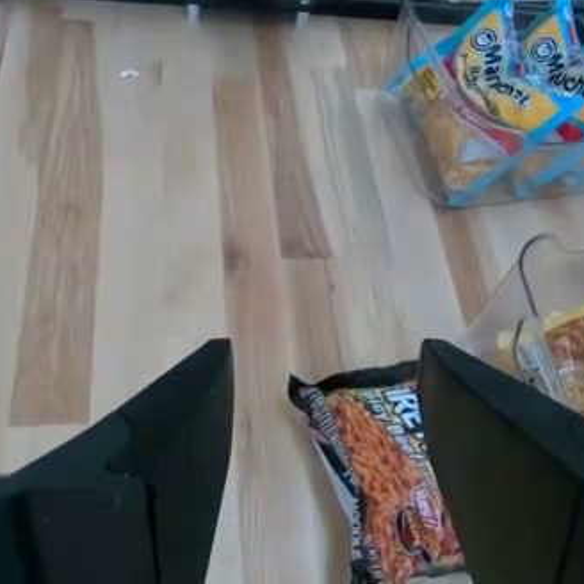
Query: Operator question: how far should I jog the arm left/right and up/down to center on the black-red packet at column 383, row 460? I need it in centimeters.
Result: 4.9 centimeters right; 15.6 centimeters down
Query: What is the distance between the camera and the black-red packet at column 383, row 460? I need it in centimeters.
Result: 31.8 centimeters
